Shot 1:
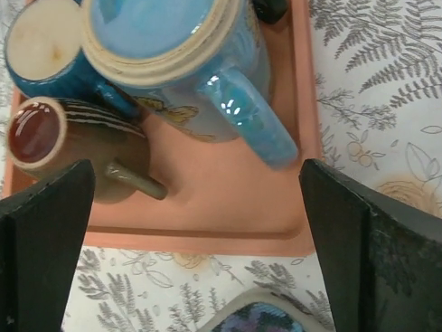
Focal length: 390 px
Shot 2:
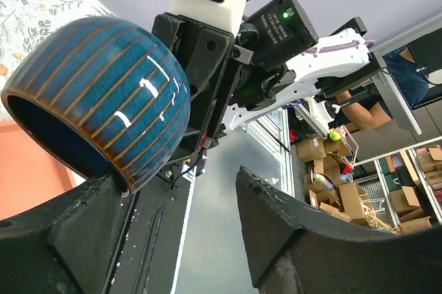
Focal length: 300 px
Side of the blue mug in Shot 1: left.
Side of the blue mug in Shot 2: left.
